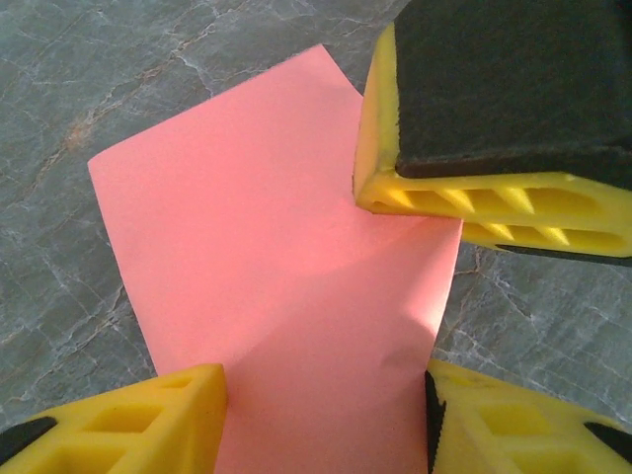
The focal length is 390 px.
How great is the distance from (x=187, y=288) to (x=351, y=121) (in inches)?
3.33

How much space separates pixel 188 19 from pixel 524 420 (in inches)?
8.89

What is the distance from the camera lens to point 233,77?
185mm

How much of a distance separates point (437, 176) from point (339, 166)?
0.249 feet

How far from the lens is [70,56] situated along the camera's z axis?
0.196m

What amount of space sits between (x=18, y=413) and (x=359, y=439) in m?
0.111

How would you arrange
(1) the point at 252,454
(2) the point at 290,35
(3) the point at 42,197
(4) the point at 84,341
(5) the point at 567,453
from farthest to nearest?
(2) the point at 290,35 > (3) the point at 42,197 > (4) the point at 84,341 > (1) the point at 252,454 > (5) the point at 567,453

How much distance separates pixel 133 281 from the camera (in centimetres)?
14.0

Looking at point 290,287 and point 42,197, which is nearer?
point 290,287

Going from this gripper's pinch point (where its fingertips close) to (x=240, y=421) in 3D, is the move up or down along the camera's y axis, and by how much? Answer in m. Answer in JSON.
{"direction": "down", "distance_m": 0.018}

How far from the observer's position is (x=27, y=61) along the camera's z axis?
19.6 cm

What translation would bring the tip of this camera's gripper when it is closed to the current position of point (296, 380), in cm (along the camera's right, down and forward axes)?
(-0.5, 0.6, 1.7)

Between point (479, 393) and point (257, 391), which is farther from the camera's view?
point (257, 391)

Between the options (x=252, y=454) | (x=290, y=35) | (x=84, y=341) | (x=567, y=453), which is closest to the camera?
(x=567, y=453)

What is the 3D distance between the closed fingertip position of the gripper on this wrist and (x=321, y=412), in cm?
1.9

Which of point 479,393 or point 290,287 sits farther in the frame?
point 290,287

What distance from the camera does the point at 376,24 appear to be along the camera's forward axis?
0.195m

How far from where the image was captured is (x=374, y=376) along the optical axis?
4.18 inches

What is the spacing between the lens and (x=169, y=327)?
5.11 inches

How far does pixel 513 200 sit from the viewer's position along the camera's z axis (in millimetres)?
63

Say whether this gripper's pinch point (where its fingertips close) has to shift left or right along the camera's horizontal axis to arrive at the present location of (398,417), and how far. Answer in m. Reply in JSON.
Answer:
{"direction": "right", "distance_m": 0.022}

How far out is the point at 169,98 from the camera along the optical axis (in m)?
0.181

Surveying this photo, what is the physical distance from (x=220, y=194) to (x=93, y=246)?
0.056 meters

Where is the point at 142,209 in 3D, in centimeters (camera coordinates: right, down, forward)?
(-6.4, -1.1, 14.8)

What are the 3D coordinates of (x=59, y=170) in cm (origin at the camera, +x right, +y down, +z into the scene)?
(-10.9, -2.9, 16.7)

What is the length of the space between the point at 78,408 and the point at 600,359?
0.482 ft

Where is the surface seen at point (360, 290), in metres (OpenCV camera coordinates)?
(0.015, 0.016, 0.115)
